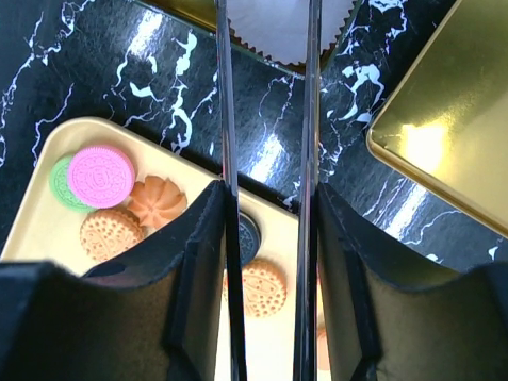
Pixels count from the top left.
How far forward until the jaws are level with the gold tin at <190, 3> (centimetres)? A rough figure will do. 15 centimetres
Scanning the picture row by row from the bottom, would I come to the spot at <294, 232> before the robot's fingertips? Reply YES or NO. YES
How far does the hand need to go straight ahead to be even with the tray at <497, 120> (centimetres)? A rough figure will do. 11 centimetres
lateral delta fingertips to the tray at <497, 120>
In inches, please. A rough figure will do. Right by 6 inches
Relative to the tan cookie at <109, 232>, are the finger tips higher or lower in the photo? Higher
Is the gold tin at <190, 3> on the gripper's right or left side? Left
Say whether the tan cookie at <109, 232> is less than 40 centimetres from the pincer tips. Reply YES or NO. YES
